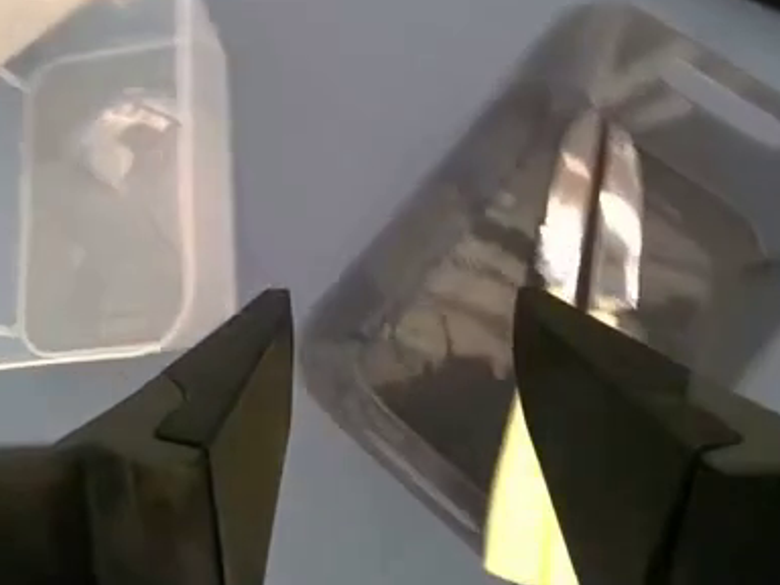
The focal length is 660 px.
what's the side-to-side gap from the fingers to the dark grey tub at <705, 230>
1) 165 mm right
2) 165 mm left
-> 1
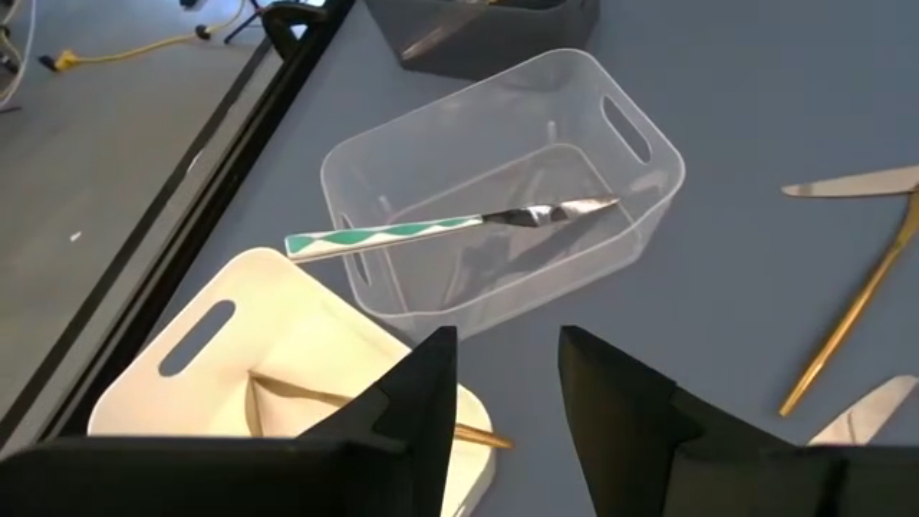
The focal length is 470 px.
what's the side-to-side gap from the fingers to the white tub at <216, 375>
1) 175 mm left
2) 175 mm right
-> 1
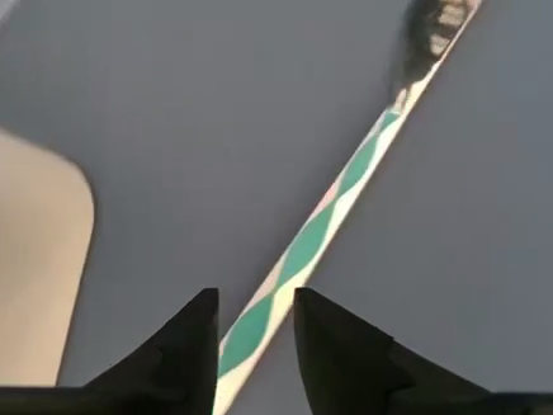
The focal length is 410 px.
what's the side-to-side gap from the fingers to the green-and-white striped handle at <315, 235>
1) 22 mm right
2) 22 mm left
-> 1
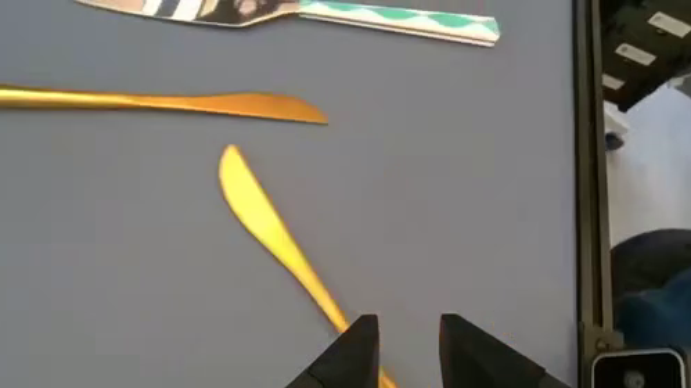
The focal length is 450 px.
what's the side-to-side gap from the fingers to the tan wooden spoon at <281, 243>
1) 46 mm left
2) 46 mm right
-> 1
